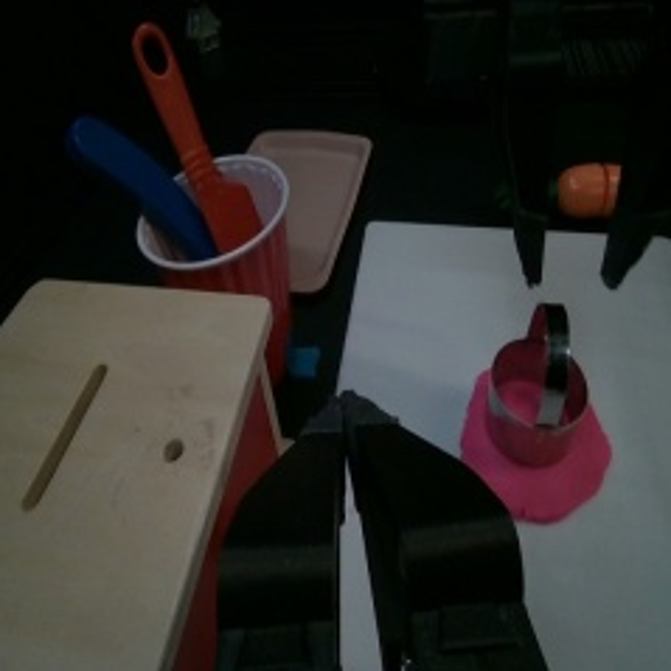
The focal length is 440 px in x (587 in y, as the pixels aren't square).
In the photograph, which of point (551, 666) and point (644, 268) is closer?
point (551, 666)

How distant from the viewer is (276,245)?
26.7 cm

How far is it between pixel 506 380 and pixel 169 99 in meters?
0.247

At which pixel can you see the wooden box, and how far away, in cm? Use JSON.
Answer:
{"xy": [116, 461], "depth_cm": 17.8}

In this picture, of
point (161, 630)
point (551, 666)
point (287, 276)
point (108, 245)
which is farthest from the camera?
point (108, 245)

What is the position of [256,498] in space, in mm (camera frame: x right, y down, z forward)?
(-15, 24, 84)

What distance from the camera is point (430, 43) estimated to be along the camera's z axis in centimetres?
50.1

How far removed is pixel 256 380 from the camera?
0.228 meters

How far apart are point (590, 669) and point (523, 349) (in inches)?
4.86

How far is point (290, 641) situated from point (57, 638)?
0.394 ft

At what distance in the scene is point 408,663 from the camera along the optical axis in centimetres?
7.8

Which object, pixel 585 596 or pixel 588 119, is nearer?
pixel 585 596

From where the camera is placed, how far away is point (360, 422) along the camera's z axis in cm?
11.6

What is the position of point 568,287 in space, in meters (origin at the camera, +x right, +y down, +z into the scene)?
(0.184, -0.028, 0.346)

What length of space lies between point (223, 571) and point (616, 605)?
0.233 metres

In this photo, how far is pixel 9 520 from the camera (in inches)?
6.65

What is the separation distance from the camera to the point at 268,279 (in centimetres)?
27.0

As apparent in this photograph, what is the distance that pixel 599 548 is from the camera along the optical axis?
0.236 metres
